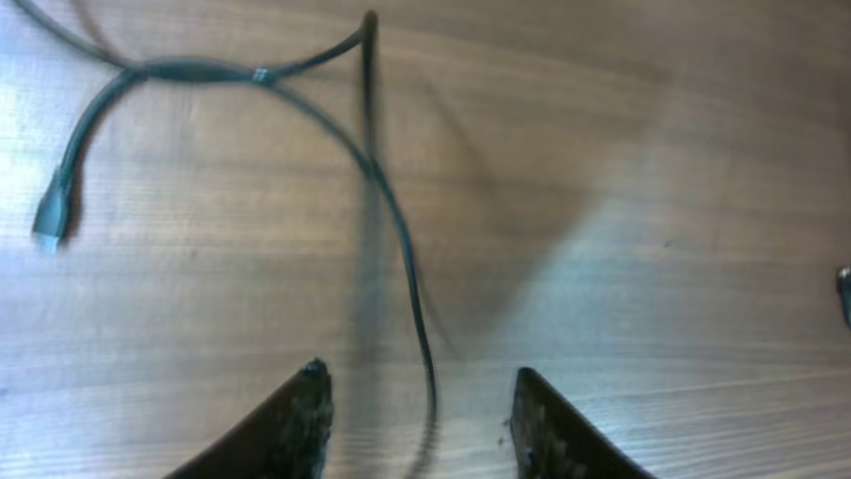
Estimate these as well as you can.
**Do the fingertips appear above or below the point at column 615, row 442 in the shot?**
In the shot, the fingertips are above the point at column 615, row 442.

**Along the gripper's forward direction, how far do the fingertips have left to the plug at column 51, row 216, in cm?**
The forward offset of the plug at column 51, row 216 from the gripper's fingertips along the approach axis is 15.8 centimeters.

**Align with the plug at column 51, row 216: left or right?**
The side of the gripper that the plug at column 51, row 216 is on is the left.

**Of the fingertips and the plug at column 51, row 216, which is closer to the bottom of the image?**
The fingertips are closer to the bottom edge than the plug at column 51, row 216.

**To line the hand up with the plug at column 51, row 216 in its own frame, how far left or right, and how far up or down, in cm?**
The in-plane displacement from the gripper axis to the plug at column 51, row 216 amounts to 20.8 centimeters left and 3.6 centimeters down.

